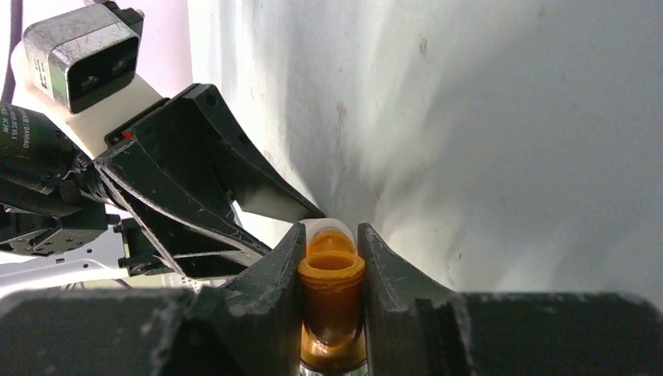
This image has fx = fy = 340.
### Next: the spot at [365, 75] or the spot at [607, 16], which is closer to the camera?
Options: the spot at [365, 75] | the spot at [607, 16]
the spot at [607, 16]

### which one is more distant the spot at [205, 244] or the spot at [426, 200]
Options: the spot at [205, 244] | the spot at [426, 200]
the spot at [205, 244]

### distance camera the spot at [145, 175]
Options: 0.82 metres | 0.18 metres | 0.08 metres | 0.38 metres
0.18 metres

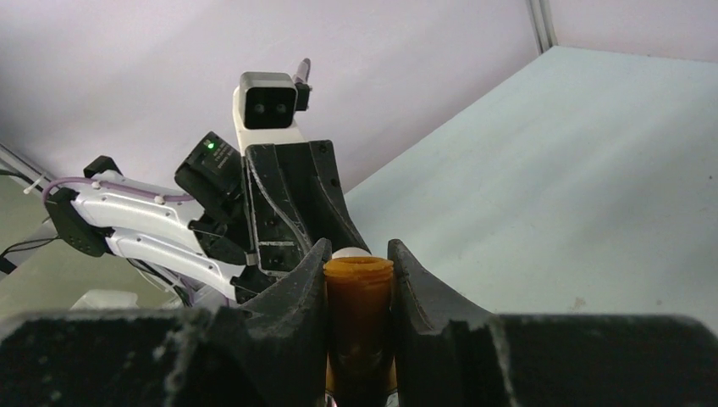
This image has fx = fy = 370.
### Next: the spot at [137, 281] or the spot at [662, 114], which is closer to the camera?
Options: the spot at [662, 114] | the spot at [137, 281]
the spot at [662, 114]

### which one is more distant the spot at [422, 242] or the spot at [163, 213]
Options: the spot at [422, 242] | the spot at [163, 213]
the spot at [422, 242]

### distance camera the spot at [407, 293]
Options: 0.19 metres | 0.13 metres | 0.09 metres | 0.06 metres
0.09 metres

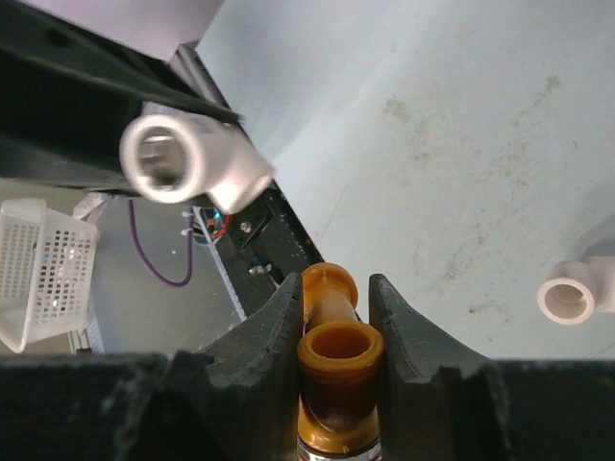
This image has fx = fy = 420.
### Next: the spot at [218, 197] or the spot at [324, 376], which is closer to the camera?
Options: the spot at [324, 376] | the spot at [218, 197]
the spot at [324, 376]

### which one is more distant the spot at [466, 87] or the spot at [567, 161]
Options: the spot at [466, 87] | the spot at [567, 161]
the spot at [466, 87]

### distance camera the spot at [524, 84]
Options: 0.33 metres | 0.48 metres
0.33 metres

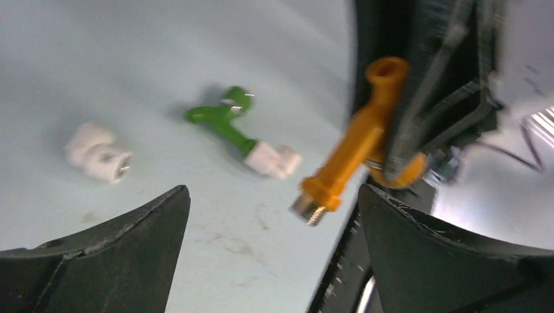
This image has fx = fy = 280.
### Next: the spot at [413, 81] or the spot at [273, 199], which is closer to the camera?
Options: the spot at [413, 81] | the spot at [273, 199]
the spot at [413, 81]

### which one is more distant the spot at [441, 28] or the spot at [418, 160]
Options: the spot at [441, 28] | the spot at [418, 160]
the spot at [418, 160]

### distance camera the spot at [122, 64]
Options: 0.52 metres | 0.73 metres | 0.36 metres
0.36 metres

